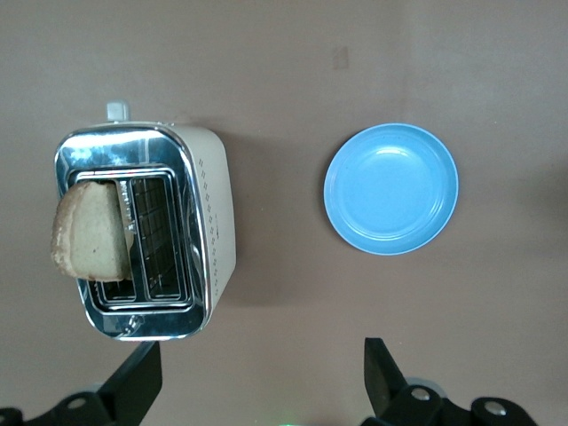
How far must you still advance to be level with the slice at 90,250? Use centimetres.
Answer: approximately 17.7 cm
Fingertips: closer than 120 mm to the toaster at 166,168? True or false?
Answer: false
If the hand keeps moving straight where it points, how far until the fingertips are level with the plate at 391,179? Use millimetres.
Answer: approximately 366 mm
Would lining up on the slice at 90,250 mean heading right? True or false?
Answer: false
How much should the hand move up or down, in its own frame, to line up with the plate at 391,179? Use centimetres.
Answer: 8.7 cm up
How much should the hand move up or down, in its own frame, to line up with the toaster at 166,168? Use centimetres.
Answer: 9.5 cm up
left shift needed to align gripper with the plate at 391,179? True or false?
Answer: false
